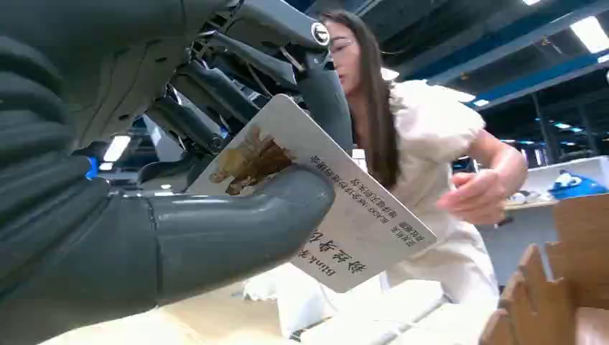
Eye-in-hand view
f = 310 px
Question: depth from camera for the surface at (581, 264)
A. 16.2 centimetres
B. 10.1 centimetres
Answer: A.

